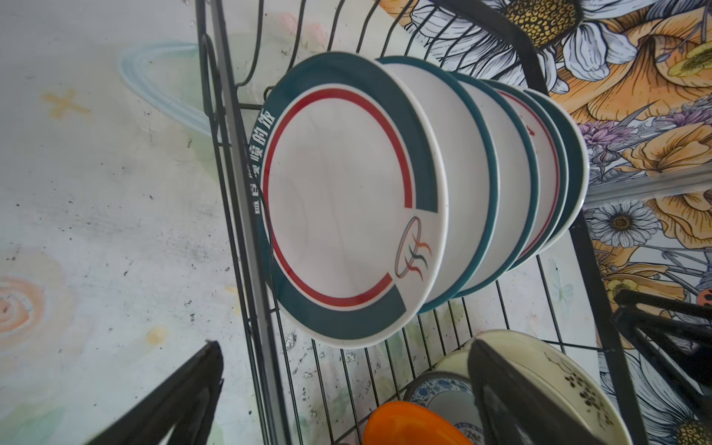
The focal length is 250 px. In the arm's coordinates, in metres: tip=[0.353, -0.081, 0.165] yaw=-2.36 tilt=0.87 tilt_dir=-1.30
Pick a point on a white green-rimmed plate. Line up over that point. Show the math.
White green-rimmed plate: at (535, 118)
Going straight down, the gripper lands at: (257, 318)
Error right in the picture ≈ 0.139 m
Error up in the picture ≈ 0.130 m
Picture right, in the arm's axes = (cos(yaw), sin(yaw)) = (cos(-2.36), sin(-2.36)) = (-0.710, -0.704)
Picture up, in the arm's axes = (-sin(yaw), cos(yaw)) = (0.704, -0.710)
Move = error right * picture right + error up * picture up = 0.139 * (-0.710, -0.704) + 0.130 * (0.704, -0.710) = (-0.007, -0.190) m
Target = tip + move = (0.353, -0.081) + (-0.007, -0.190) = (0.346, -0.271) m
Length of the move = sqrt((-0.007)^2 + (-0.190)^2) = 0.190 m
Already lined up (within 0.02 m)? 0.190 >= 0.02, so no
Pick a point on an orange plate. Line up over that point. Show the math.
Orange plate: at (401, 424)
Going straight down, the gripper lands at: (257, 318)
Error right in the picture ≈ 0.102 m
Error up in the picture ≈ -0.073 m
Picture right, in the arm's axes = (cos(yaw), sin(yaw)) = (cos(-2.36), sin(-2.36)) = (-0.710, -0.704)
Picture up, in the arm's axes = (-sin(yaw), cos(yaw)) = (0.704, -0.710)
Move = error right * picture right + error up * picture up = 0.102 * (-0.710, -0.704) + (-0.073) * (0.704, -0.710) = (-0.124, -0.020) m
Target = tip + move = (0.353, -0.081) + (-0.124, -0.020) = (0.229, -0.101) m
Length of the move = sqrt((-0.124)^2 + (-0.020)^2) = 0.126 m
Already lined up (within 0.02 m)? 0.126 >= 0.02, so no
